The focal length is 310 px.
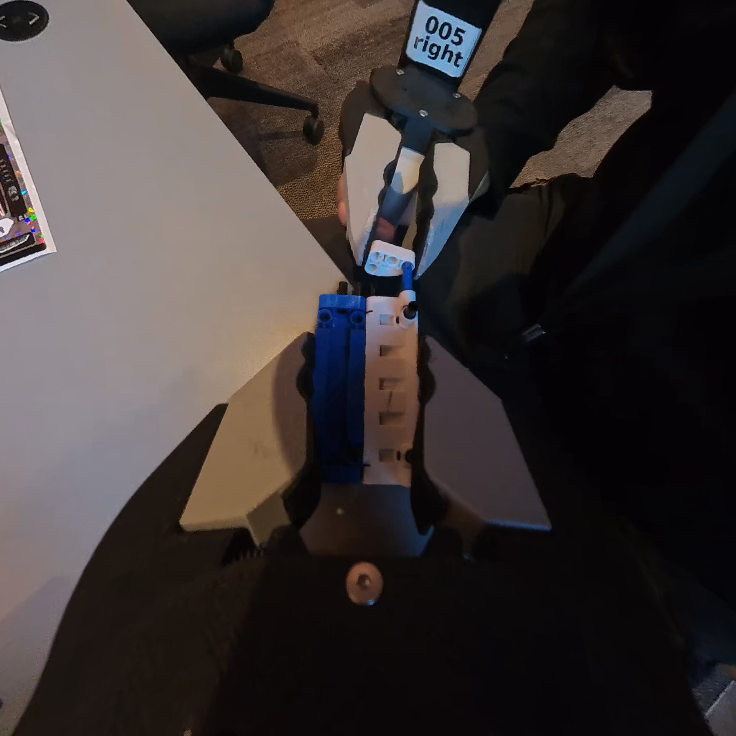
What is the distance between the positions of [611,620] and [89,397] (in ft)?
0.635

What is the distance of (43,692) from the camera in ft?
0.138

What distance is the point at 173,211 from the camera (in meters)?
0.168

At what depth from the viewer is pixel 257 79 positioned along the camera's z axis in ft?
3.454

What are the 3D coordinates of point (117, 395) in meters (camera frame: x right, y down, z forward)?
(-0.117, 0.013, 0.144)

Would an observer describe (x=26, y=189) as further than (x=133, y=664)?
Yes

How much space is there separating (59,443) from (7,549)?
0.143ft

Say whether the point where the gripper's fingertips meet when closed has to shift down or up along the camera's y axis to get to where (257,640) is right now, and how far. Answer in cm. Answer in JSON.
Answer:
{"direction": "down", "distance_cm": 5.4}

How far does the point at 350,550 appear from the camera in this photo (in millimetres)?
134

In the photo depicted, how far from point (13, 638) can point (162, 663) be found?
0.149 m

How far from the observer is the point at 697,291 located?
157 millimetres

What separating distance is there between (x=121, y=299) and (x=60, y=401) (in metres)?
0.054

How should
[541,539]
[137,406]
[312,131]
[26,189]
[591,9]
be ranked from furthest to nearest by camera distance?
1. [312,131]
2. [591,9]
3. [26,189]
4. [137,406]
5. [541,539]

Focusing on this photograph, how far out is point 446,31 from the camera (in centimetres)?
18.1

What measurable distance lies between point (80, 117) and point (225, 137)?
0.083 meters

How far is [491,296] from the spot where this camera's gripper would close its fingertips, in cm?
17.5

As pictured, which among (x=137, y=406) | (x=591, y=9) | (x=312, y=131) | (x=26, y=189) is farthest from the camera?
(x=312, y=131)

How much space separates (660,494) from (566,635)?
0.224 meters

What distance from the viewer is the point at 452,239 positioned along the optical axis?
290 millimetres

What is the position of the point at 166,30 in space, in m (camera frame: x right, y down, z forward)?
(-0.349, -0.586, 0.536)

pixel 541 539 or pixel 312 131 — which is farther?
pixel 312 131

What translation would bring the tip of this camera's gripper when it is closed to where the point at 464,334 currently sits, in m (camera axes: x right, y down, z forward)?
(0.085, -0.014, 0.119)

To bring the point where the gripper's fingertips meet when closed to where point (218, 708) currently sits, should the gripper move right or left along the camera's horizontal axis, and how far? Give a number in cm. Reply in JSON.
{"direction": "left", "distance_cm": 1.8}

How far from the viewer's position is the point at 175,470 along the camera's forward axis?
0.238 feet

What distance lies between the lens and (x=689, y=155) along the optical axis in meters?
0.145

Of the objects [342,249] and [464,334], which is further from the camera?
[464,334]

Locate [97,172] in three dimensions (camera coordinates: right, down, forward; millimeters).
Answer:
(-149, -108, 170)
